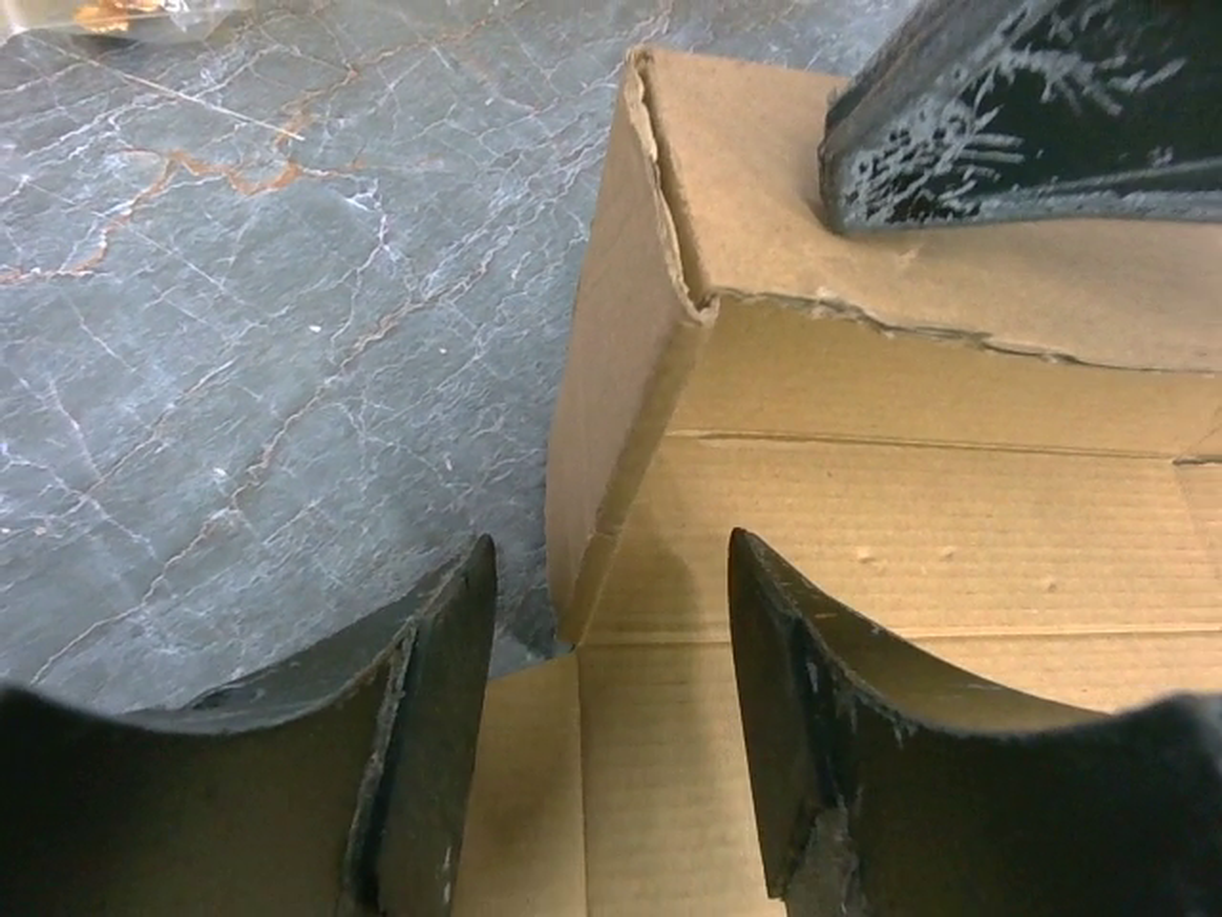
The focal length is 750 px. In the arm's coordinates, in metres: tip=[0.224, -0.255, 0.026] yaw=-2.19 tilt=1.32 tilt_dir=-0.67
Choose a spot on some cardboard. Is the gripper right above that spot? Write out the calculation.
Cardboard: pixel (965, 421)
Going straight down, the gripper lands at: (611, 558)
Gap right in the image ≈ 0.086 m
Gap up in the image ≈ 0.039 m
Image right, in the arm's axes = (cos(yaw), sin(yaw)) = (cos(-2.19), sin(-2.19)) = (-0.580, -0.814)
Image up, in the arm's axes = (-sin(yaw), cos(yaw)) = (0.814, -0.580)
Move = gap right * image right + gap up * image up = 0.086 * (-0.580, -0.814) + 0.039 * (0.814, -0.580) = (-0.018, -0.093) m
Goal = tip + move = (0.224, -0.255) + (-0.018, -0.093) = (0.206, -0.348) m
Length of the move = sqrt((-0.018)^2 + (-0.093)^2) = 0.095 m
Lined up (within 0.02 m)? 0.095 >= 0.02, so no
